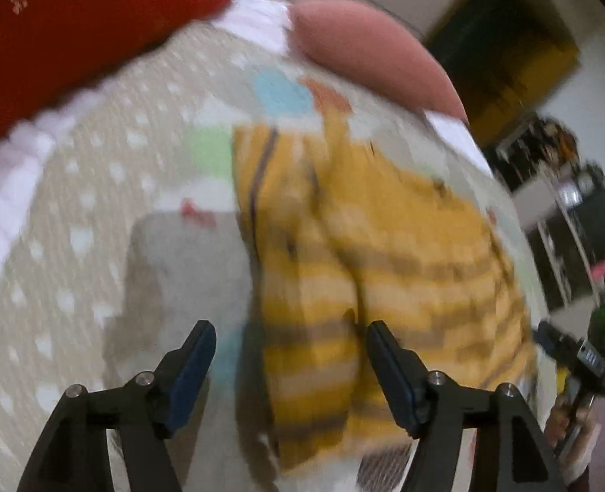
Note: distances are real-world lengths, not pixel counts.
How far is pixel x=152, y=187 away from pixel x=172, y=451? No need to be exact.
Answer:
Around 16 cm.
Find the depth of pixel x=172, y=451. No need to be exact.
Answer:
Around 9 cm.
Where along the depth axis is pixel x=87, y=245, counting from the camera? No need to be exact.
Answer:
Around 12 cm.
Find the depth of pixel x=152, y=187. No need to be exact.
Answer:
Around 16 cm.
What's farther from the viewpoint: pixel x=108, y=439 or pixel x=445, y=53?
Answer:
Pixel x=445, y=53.
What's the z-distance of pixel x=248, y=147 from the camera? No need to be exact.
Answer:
Around 20 cm.
